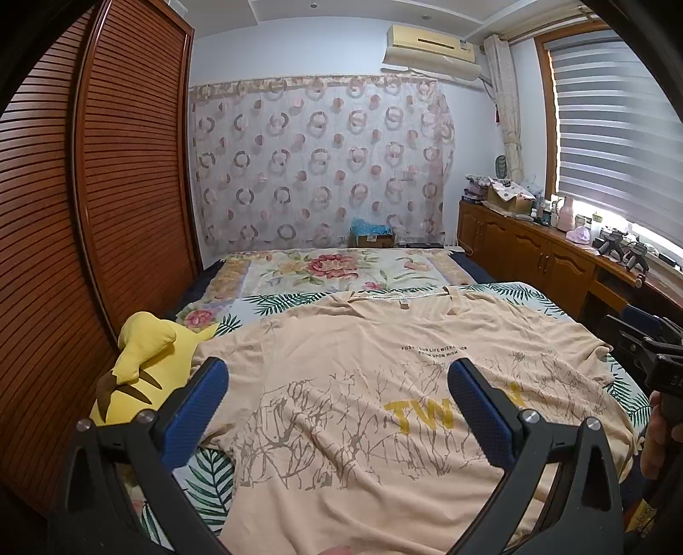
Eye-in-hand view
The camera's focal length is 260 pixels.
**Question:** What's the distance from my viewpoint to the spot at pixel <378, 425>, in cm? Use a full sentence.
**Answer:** The spot at pixel <378, 425> appears at a camera distance of 24.1 centimeters.

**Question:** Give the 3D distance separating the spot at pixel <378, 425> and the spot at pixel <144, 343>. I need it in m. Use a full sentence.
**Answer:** Measured point to point, the spot at pixel <378, 425> and the spot at pixel <144, 343> are 0.480 meters apart.

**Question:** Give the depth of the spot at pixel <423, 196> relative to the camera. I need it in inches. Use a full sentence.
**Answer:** The spot at pixel <423, 196> sits 83.2 inches from the camera.

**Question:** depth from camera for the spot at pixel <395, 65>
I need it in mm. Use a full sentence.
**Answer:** Relative to the camera, the spot at pixel <395, 65> sits at a depth of 1612 millimeters.

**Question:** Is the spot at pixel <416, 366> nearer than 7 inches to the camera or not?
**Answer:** No.

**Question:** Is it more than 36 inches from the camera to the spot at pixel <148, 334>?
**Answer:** No.

